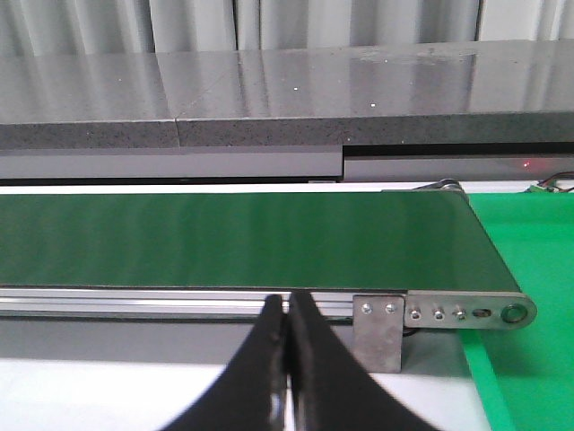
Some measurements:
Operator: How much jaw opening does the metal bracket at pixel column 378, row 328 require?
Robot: 3.4 centimetres
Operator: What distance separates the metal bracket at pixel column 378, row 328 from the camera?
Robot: 30.9 centimetres
